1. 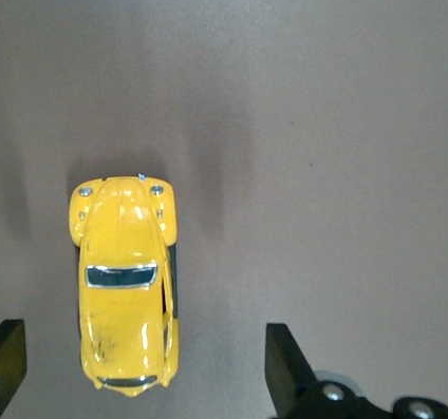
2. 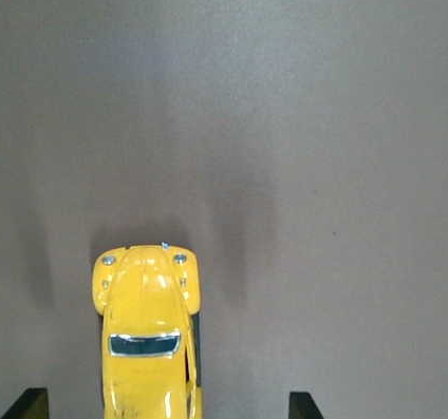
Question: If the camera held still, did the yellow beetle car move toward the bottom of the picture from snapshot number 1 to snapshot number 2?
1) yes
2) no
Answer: 1) yes

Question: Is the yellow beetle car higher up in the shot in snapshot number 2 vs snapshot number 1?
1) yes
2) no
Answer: 2) no

